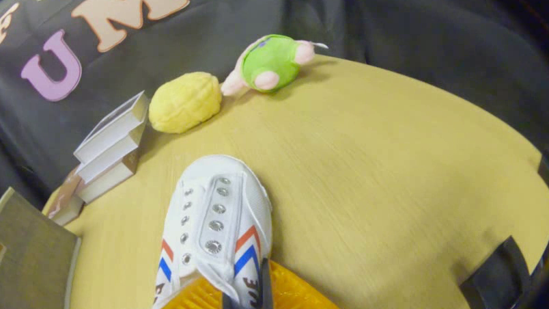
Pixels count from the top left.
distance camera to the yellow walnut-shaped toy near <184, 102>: 16 inches
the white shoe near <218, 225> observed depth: 6 inches
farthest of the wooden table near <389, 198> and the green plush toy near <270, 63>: the green plush toy
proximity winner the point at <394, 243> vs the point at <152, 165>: the point at <394, 243>
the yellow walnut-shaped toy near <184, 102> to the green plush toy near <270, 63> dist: 7 inches
